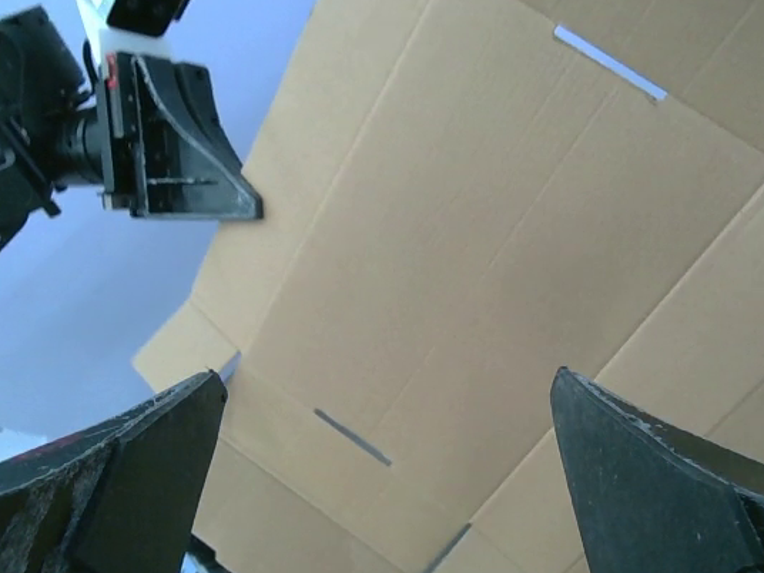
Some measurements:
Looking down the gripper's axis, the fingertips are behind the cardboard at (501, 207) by 14.3 centimetres.
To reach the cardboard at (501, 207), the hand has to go right.
